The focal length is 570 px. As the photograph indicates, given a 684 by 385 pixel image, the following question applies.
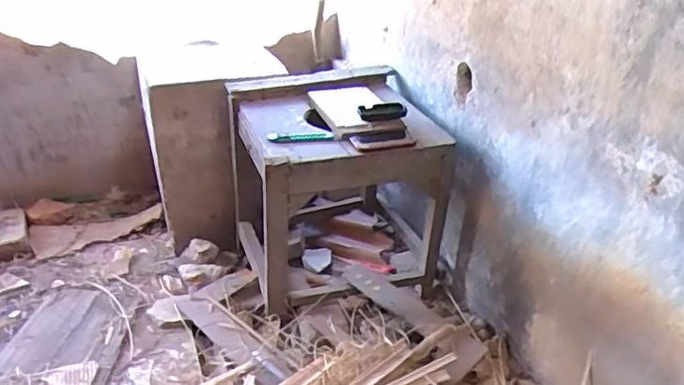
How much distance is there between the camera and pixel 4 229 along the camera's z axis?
165.4 cm

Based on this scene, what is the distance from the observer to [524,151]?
1124 mm

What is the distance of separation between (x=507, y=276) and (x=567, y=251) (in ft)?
0.81

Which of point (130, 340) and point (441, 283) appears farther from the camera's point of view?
point (441, 283)

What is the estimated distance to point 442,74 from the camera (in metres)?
1.36

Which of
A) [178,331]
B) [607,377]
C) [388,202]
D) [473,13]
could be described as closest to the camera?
[607,377]

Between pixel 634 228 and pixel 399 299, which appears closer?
pixel 634 228

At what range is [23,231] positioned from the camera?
1.65 metres

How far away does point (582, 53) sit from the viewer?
93.4 cm

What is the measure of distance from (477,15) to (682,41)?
47.5cm

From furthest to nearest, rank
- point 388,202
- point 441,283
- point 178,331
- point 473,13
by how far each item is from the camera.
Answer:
1. point 388,202
2. point 441,283
3. point 178,331
4. point 473,13

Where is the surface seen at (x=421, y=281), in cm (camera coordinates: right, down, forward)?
(19.7, 22.1, 142.2)

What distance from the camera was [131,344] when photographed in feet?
4.18

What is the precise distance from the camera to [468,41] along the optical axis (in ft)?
4.07

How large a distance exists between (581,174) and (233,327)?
31.55 inches

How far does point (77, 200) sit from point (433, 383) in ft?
4.58

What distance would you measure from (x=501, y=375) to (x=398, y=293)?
13.50 inches

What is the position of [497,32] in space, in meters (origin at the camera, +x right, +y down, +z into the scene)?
(0.312, -0.321, 1.146)

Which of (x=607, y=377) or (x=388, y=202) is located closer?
(x=607, y=377)

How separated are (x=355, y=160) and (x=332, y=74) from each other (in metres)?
0.46

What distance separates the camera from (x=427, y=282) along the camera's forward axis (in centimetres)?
142.3

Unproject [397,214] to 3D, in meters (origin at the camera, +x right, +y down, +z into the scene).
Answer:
(0.165, 0.065, 1.689)

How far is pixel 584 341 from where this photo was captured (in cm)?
107.8
